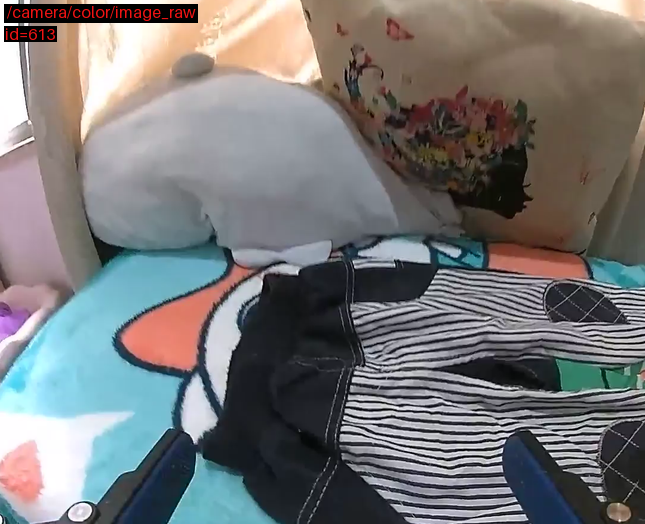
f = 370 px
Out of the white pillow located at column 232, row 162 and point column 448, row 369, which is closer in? point column 448, row 369
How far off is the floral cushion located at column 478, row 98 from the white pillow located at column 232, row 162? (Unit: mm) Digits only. 235
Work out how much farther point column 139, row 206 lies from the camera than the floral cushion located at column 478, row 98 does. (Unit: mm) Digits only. 84
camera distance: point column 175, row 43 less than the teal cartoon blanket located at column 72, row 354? no
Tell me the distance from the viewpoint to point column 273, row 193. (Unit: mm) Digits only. 352
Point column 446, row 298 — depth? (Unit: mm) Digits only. 299
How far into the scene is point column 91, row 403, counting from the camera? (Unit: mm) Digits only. 226
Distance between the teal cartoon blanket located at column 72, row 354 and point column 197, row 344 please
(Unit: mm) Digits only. 128
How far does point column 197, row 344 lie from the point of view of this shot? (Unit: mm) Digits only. 277
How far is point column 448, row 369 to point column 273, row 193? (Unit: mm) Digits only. 229
